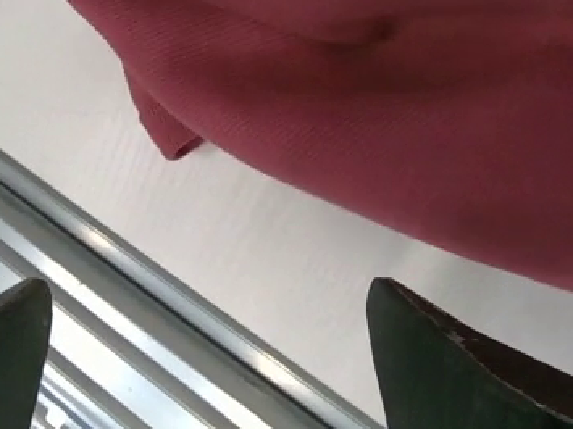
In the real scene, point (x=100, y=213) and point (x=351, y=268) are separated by 10.8 cm, point to point.
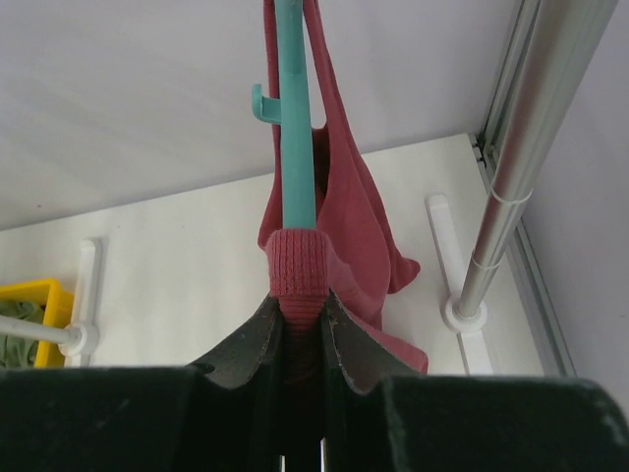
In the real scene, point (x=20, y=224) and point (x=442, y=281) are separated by 84.0 cm, point to point.
